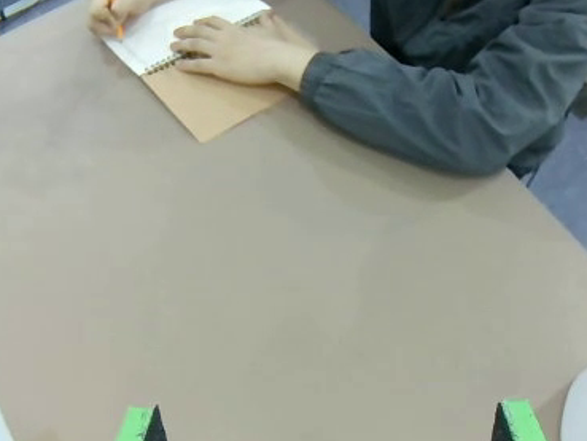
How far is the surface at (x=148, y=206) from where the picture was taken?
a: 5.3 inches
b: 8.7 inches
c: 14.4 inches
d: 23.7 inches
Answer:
d
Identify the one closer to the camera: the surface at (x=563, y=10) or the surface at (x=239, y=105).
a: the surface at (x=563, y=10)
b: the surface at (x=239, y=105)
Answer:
a
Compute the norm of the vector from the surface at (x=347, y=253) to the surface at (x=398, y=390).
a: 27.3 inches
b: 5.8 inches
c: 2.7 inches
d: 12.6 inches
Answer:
b
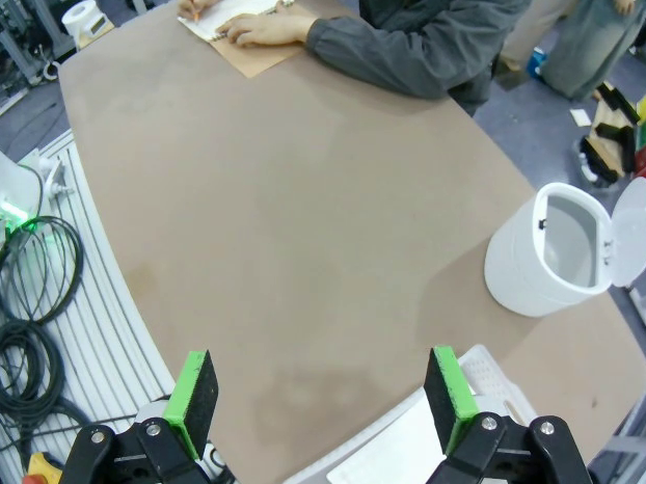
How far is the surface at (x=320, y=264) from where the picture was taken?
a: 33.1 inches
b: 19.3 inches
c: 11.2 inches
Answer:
b
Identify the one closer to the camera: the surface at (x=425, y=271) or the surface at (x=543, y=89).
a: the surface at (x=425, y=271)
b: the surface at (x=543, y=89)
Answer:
a
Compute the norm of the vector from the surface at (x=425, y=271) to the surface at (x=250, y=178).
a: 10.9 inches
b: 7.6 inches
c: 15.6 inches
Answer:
a
